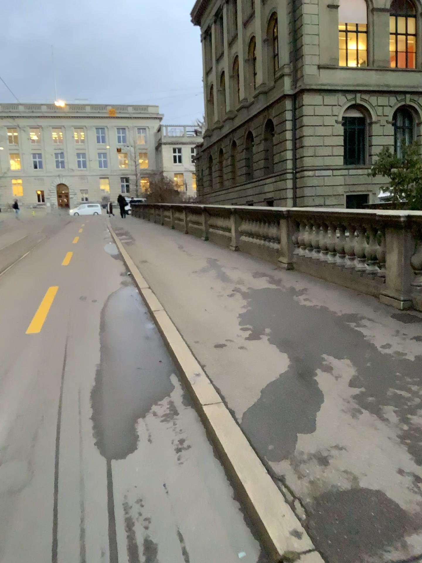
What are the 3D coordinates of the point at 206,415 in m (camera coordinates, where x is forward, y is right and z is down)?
(3.11, -0.02, 0.93)

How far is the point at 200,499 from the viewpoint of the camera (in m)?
2.32

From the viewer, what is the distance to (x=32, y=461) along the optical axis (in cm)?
272

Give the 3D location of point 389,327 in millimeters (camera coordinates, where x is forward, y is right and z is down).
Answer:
(4598, 1758, 514)

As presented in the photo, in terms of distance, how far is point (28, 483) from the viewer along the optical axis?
2.51 metres

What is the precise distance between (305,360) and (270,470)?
1.59m

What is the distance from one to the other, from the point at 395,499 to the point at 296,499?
1.45 ft

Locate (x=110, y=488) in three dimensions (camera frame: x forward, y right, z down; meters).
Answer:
(2.44, -0.52, 1.11)

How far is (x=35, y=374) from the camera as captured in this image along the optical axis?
13.5 feet

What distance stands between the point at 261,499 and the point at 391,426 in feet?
3.27

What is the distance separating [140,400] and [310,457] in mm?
1467

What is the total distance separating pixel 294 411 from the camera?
3012mm

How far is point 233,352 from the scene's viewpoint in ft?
13.8

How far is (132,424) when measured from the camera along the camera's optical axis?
312cm

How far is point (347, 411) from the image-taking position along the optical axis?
9.71 feet

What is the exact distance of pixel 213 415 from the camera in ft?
10.1
